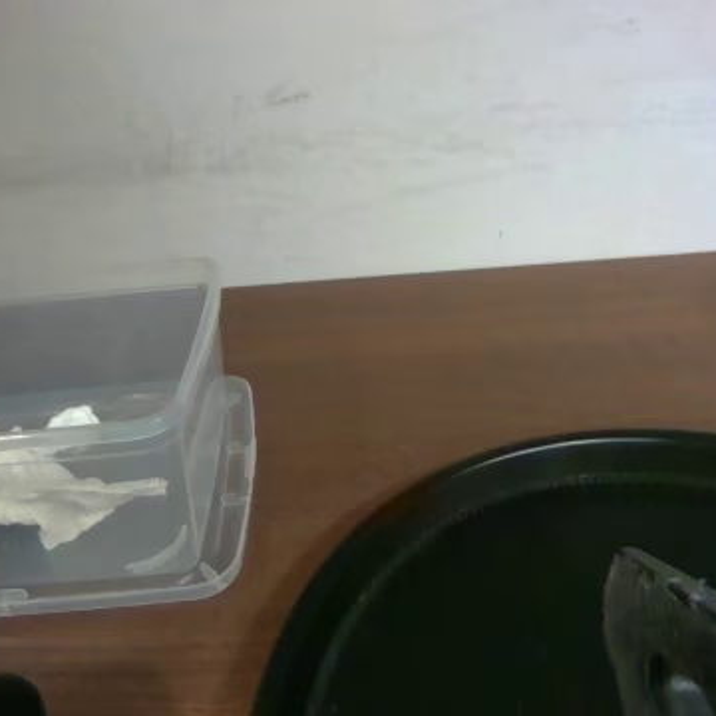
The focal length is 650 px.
The distance from the fingertips to the shallow black tray @ 444,625 is 20.8cm.
